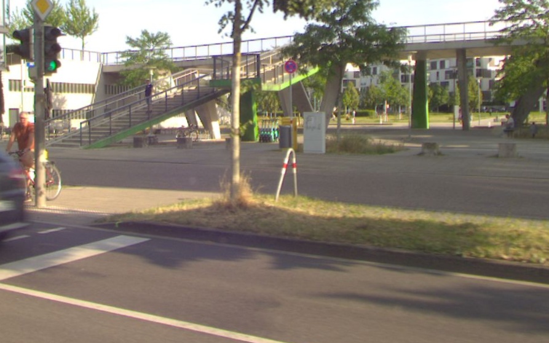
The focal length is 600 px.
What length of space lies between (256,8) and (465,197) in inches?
260

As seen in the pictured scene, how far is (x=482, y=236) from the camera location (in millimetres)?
7733

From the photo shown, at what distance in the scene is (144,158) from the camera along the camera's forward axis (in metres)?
21.6

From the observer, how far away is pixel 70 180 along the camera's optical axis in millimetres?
15968

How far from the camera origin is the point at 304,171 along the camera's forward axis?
1775 centimetres

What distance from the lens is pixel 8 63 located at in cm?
5202

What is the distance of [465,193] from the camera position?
13986 mm

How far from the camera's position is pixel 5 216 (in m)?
5.80

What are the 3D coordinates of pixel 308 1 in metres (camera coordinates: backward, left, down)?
(-8.77, -0.48, -2.36)

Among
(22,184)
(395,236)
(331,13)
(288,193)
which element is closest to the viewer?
(22,184)

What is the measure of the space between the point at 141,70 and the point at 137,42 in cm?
283

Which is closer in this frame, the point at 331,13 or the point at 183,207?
the point at 331,13

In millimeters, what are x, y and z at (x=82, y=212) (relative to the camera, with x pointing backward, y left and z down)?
(-9954, 3255, 693)

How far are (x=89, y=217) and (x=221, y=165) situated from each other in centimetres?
1010

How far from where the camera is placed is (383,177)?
16.6 meters

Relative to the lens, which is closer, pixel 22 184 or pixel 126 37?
pixel 22 184

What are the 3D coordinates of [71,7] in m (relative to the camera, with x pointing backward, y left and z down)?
(-62.41, 22.07, -17.22)

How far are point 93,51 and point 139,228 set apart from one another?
50.6 meters

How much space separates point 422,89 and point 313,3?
46.9m

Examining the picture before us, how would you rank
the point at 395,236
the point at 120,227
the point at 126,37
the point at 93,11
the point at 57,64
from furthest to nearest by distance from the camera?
1. the point at 93,11
2. the point at 126,37
3. the point at 57,64
4. the point at 120,227
5. the point at 395,236

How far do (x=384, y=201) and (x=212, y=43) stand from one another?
4069 centimetres

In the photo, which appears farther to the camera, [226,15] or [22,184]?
[226,15]

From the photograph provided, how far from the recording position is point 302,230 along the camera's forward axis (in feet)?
26.2
